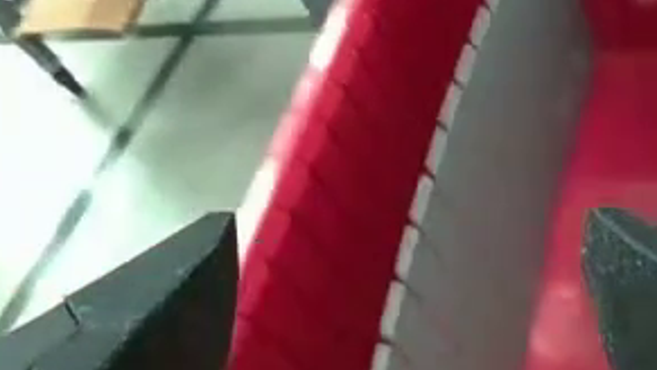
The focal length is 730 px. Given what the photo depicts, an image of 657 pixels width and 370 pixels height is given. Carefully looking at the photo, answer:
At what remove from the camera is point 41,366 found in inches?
2.48

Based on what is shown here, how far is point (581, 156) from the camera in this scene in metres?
0.54

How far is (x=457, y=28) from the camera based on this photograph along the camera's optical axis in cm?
54.9

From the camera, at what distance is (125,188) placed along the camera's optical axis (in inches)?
81.36

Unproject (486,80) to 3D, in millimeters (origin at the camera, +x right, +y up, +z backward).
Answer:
(91, 60, -413)

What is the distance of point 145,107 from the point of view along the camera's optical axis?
7.379 feet

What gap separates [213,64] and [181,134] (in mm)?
271

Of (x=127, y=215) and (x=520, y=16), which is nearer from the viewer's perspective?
(x=520, y=16)

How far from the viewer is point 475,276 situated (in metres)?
0.41

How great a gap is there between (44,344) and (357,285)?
0.38 m

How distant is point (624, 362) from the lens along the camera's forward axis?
95mm

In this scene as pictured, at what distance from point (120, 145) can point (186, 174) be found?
328 mm

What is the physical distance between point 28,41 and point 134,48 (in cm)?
34.7

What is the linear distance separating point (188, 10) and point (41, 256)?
94.7 centimetres

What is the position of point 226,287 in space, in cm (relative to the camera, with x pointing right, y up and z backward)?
(-1.4, -1.3, -10.0)

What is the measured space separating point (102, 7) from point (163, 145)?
1.376ft

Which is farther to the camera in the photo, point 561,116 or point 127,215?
point 127,215

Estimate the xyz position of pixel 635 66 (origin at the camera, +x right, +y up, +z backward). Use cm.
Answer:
(24.1, 9.3, -55.9)

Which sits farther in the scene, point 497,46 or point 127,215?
point 127,215

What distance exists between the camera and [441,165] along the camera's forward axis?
1.228 feet

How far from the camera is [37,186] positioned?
225.5 cm
